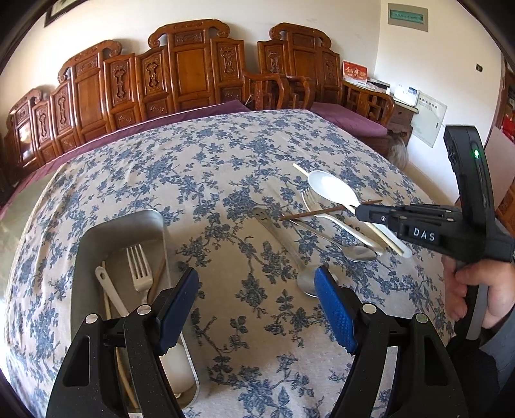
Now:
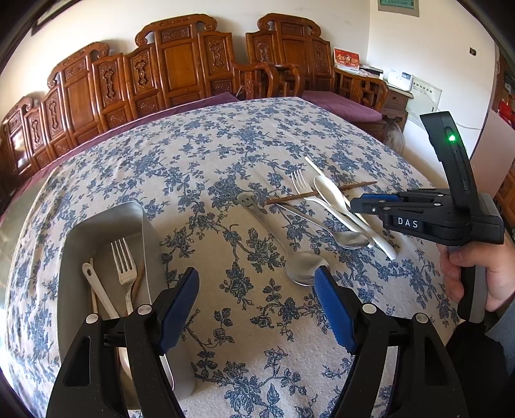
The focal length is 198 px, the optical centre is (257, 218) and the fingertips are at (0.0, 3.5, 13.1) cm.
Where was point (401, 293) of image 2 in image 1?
[401, 305]
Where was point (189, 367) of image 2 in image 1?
[204, 370]
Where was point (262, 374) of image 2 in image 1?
[274, 377]
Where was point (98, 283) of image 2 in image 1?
[111, 288]
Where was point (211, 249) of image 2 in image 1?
[227, 259]
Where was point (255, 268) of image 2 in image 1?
[269, 279]
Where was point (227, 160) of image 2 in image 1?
[241, 172]
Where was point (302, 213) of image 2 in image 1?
[313, 229]
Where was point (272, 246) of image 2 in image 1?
[285, 259]
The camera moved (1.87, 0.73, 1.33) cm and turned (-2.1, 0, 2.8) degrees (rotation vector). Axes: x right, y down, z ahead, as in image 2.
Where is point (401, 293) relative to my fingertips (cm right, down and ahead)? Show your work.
Same point in image 1: (401, 305)
Lens distortion: too large to triangulate
Estimated depth ≈ 17.1 cm
Right of the camera ≈ 16.6 cm
Down from the camera ≈ 8.6 cm
Offset = (right, down, depth) − fingertips = (16.6, 8.6, 17.1) − (0.0, 3.5, 13.1) = (16.6, 5.1, 4.0) cm
Would the fingertips close on that exact spot? no
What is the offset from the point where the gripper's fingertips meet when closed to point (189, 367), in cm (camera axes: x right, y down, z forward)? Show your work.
Same point in image 1: (204, 370)
Lens distortion: too large to triangulate
Estimated depth ≈ 12.5 cm
Right of the camera ≈ -5.7 cm
Down from the camera ≈ 12.5 cm
Offset = (right, down, depth) − fingertips = (-5.7, 12.5, 12.5) − (0.0, 3.5, 13.1) = (-5.7, 9.0, -0.6) cm
Would the fingertips close on that exact spot? no
